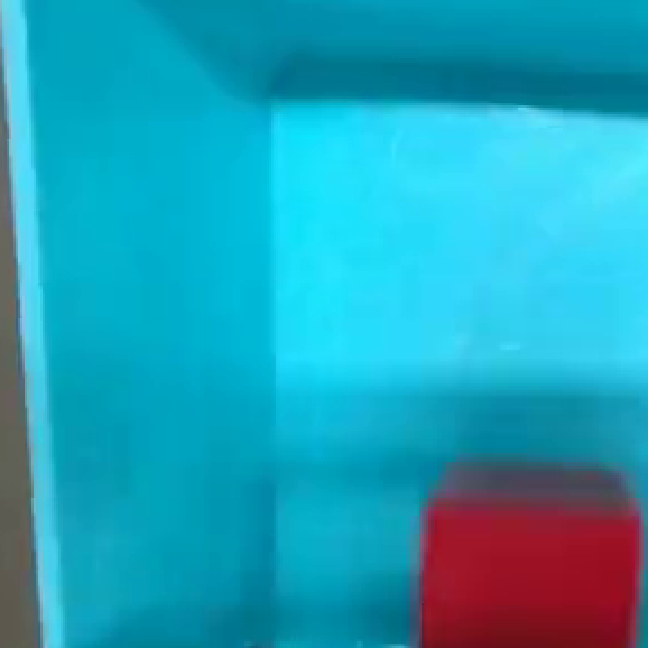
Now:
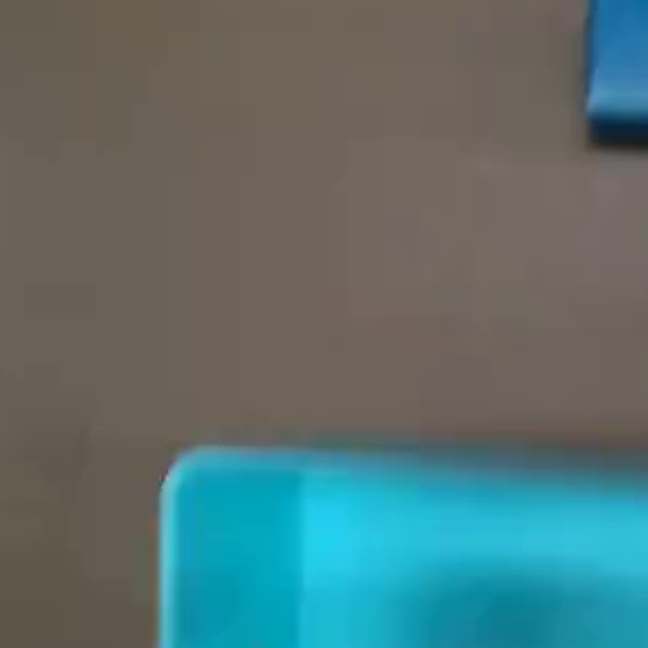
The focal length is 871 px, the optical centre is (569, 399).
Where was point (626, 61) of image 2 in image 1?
out of view
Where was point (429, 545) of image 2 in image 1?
[460, 235]
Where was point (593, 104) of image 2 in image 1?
out of view
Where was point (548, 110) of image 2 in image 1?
out of view
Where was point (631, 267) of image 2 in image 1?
out of view
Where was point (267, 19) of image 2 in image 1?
out of view
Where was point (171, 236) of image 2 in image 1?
out of view
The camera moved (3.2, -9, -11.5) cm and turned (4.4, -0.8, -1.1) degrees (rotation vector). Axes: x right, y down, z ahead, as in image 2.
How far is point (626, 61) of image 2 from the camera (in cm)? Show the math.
In image 1: out of view, so can't triangulate
Depth by eye ≈ 29.7 cm
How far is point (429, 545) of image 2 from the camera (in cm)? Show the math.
In image 1: (460, 235)
Lens distortion: small
Without the rotation = (460, 235) rotated by (-4.4, 0.8, 1.1) degrees = (476, 302)
Parallax in y = 302 − 545 = -243 px
Pixels from centre = 302 − 399 = -97 px
Depth = (focal length × move down − pixels from centre × move ahead) ÷ parallax = (871 × (-9) − (-97) × (-11.5)) ÷ (-243) = (-7839 − 1115.5) ÷ (-243) = -8954.5 ÷ (-243) = 36.8 cm
